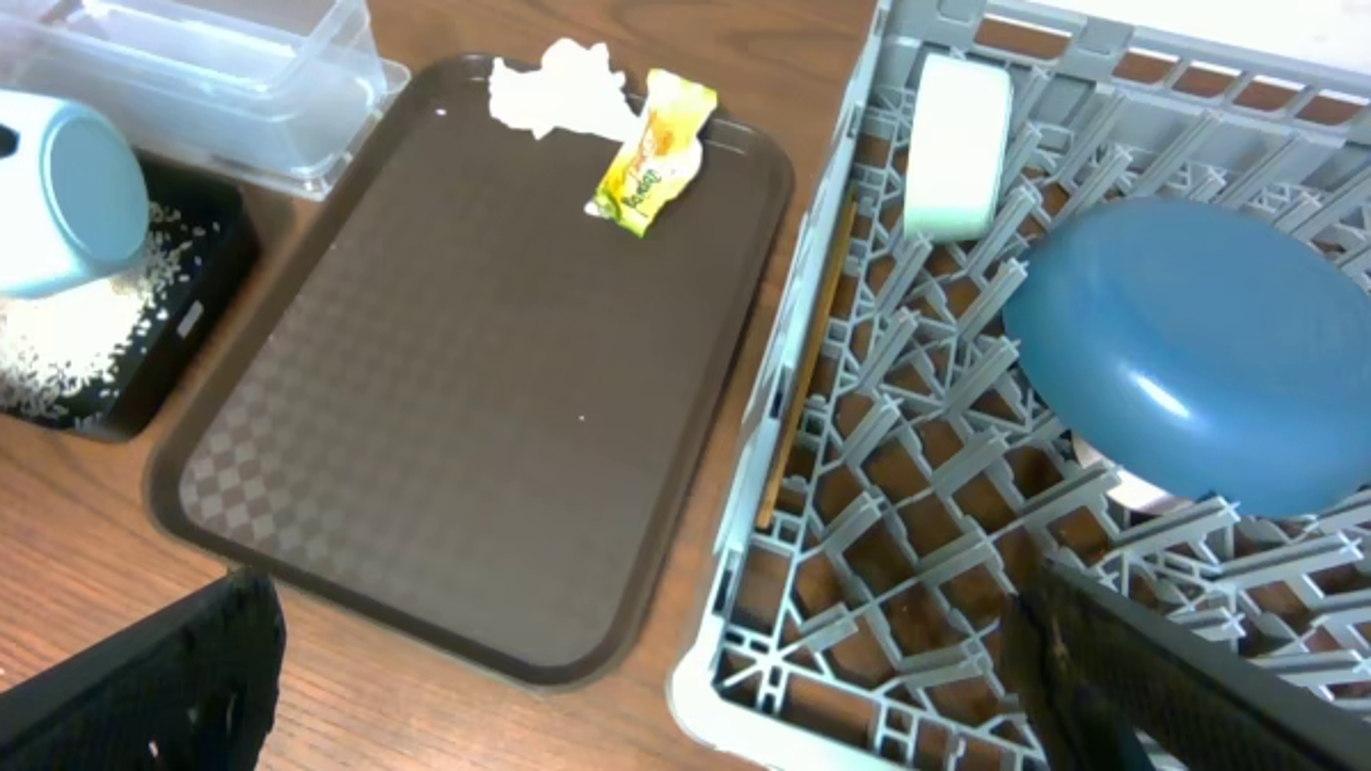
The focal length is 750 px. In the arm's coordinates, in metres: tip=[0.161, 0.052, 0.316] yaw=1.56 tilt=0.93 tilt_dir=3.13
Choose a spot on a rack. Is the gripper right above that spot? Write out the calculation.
Rack: at (937, 520)
Spot straight below the gripper: (634, 730)
Gap right in the picture ≈ 0.173 m
Gap up in the picture ≈ 0.109 m
Picture right, in the arm's axes = (cos(yaw), sin(yaw)) = (cos(1.56), sin(1.56)) = (0.011, 1.000)
Picture up, in the arm's axes = (-sin(yaw), cos(yaw)) = (-1.000, 0.011)
Move = gap right * picture right + gap up * picture up = 0.173 * (0.011, 1.000) + 0.109 * (-1.000, 0.011) = (-0.107, 0.174) m
New position = tip + move = (0.161, 0.052) + (-0.107, 0.174) = (0.054, 0.226) m
Length of the move = sqrt((-0.107)^2 + 0.174^2) = 0.204 m
Lined up (within 0.02 m)? 0.204 >= 0.02, so no
